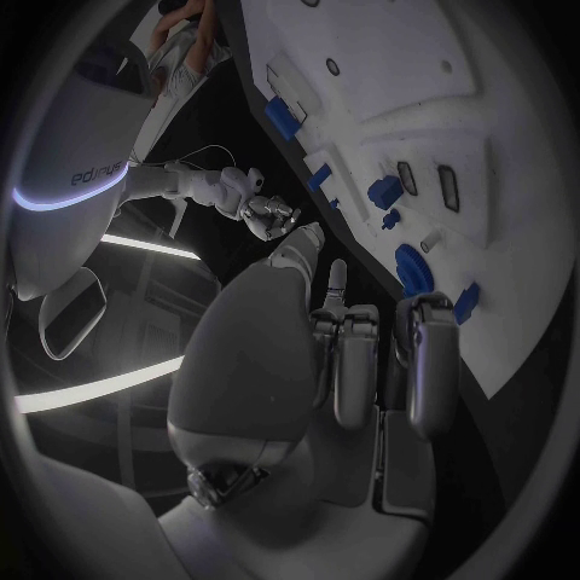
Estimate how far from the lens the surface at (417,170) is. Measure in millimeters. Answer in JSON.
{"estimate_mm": 78}

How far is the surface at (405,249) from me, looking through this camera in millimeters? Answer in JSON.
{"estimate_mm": 162}

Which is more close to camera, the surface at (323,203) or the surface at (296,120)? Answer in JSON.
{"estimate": "surface at (296,120)"}

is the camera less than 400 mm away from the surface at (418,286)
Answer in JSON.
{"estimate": true}

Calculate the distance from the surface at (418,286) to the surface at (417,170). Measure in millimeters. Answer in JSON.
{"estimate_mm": 125}

